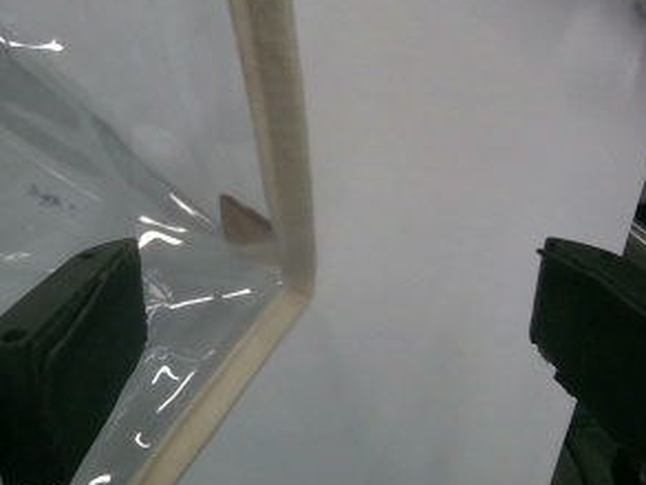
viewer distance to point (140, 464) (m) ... 0.130
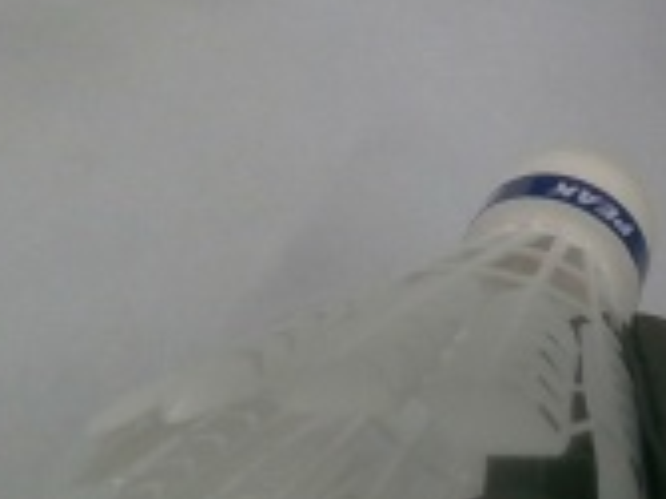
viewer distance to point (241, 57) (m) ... 0.176
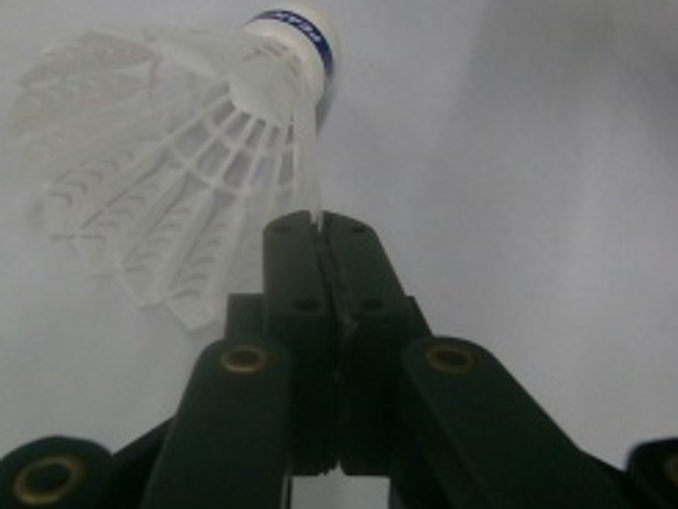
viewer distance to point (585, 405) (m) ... 0.160
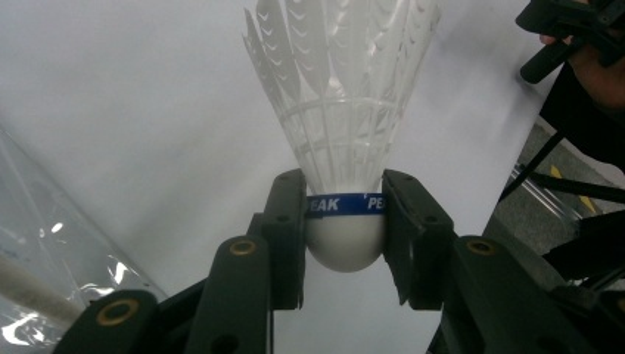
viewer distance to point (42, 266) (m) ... 0.153
